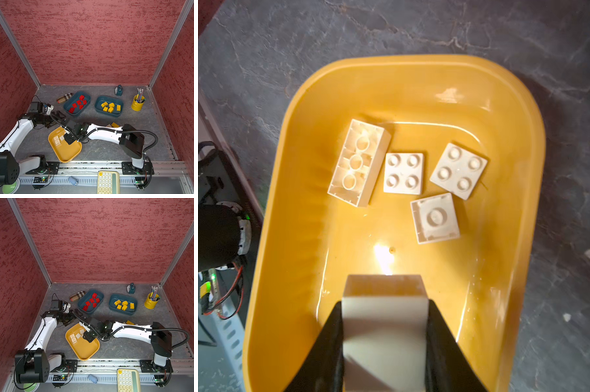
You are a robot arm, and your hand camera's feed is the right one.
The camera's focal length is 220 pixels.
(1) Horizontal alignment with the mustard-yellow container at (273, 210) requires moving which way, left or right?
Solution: left
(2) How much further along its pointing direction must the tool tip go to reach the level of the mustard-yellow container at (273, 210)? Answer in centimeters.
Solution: 7.6 cm
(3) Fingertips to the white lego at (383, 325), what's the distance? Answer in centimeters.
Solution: 1.7 cm
